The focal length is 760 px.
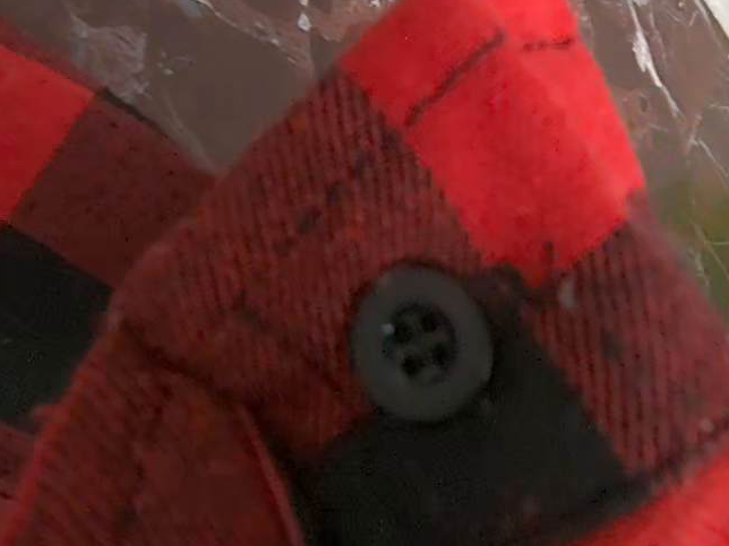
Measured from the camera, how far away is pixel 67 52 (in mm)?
235

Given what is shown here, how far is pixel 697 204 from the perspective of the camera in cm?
50.6

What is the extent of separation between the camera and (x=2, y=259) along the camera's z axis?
193 mm

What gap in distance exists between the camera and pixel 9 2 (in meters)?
0.224

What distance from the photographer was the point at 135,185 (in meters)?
0.207

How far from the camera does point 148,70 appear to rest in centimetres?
25.2

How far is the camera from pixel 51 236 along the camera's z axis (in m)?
0.198
